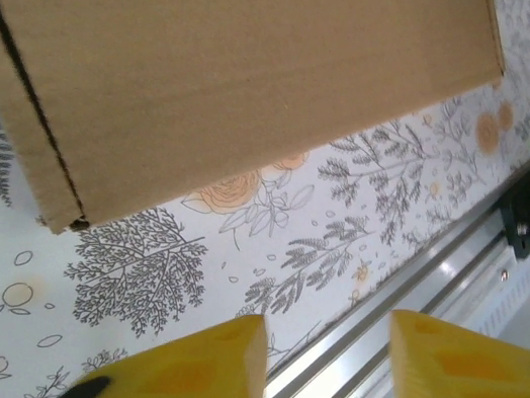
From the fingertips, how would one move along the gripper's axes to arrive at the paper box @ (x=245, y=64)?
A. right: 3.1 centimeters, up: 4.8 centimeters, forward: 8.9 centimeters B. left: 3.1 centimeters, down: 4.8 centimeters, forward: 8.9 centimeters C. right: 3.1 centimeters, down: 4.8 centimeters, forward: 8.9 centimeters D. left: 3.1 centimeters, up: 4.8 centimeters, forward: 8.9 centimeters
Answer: D.
